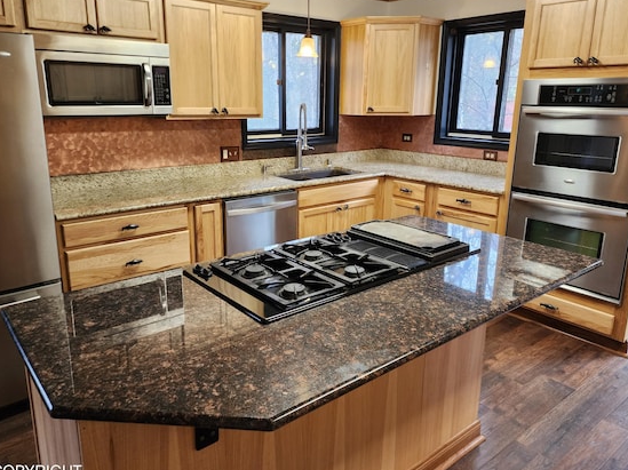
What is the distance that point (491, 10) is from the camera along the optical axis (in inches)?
154

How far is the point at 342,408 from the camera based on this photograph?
61.9 inches

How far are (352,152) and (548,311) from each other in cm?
230

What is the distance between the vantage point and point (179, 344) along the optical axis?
119cm

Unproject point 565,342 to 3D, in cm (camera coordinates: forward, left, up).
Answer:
(323, -169, -72)

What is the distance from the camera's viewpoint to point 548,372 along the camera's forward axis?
2.87 metres

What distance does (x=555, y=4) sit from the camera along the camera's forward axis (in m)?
2.94

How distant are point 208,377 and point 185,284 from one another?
1.96ft

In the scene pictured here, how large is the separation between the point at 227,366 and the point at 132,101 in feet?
7.46

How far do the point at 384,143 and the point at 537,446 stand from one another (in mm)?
3322

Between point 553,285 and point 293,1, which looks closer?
point 553,285

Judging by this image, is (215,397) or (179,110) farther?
(179,110)

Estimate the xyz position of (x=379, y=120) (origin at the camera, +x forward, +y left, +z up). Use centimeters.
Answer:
(484, -67, 118)

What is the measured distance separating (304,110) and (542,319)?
97.6 inches

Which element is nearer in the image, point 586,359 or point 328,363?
point 328,363

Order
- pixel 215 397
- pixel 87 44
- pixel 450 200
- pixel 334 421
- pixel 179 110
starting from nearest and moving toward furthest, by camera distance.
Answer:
1. pixel 215 397
2. pixel 334 421
3. pixel 87 44
4. pixel 179 110
5. pixel 450 200

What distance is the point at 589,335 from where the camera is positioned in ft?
10.6

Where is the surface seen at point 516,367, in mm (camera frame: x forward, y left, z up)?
(2903, -1225, -802)

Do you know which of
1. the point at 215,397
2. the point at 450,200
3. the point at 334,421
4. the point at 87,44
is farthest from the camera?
the point at 450,200

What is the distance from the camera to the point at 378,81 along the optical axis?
165 inches

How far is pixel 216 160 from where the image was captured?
12.3 feet

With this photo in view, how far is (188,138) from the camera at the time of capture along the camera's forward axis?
11.7 feet

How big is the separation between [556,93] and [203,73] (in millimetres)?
2317
